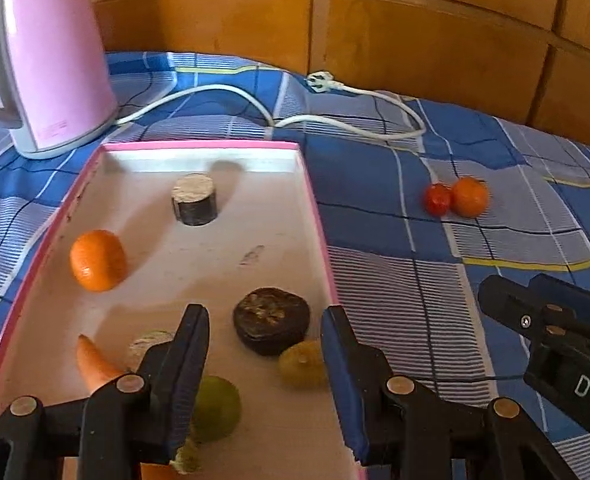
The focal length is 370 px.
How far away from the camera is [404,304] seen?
234mm

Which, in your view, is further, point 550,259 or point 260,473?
point 550,259

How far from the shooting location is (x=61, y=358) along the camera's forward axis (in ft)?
0.566

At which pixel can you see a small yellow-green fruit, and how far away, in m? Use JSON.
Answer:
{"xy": [302, 363], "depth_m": 0.173}

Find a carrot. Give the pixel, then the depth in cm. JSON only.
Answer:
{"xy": [96, 367], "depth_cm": 15.4}

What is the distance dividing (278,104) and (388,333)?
0.309m

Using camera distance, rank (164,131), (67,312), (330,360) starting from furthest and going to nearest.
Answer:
(164,131), (67,312), (330,360)

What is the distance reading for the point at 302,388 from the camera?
7.24 inches

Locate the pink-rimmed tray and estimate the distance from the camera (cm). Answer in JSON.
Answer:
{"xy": [314, 234], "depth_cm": 24.2}

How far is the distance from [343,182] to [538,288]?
0.655 ft

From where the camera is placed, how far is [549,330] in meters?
0.085

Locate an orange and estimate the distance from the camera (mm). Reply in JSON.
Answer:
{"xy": [96, 259], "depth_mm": 191}

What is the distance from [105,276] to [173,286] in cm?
4.5

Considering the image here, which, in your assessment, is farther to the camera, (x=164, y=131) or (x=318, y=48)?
(x=318, y=48)

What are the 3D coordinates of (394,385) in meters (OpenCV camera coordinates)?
(0.024, 0.034, 0.078)

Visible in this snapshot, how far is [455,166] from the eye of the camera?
1.204ft

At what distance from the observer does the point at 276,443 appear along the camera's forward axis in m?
0.161

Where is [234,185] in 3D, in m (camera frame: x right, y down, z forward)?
(-0.051, -0.046, 0.303)

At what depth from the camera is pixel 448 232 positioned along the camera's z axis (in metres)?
0.295

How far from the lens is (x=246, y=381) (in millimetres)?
183

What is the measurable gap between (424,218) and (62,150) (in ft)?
1.211

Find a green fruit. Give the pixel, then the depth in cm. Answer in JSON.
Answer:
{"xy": [215, 408], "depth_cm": 14.8}

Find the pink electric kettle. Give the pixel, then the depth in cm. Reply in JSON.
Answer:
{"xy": [40, 49], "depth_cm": 25.0}
